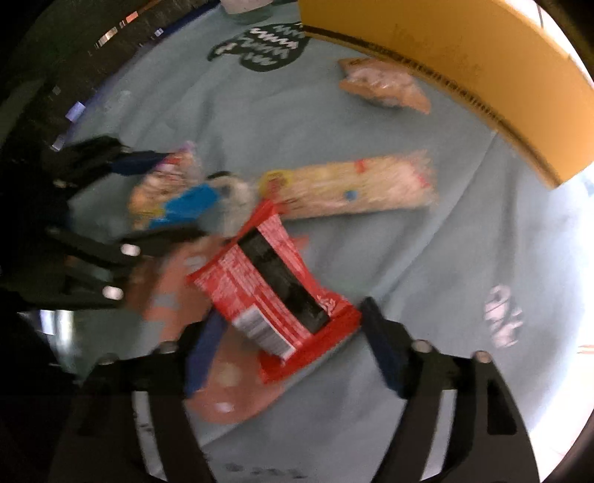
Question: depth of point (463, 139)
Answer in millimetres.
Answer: I'd say 139 mm.

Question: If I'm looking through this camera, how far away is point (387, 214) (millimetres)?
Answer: Point (387, 214) sits about 139 mm away.

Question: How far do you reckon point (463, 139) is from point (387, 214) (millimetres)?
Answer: Somewhere around 109 mm.

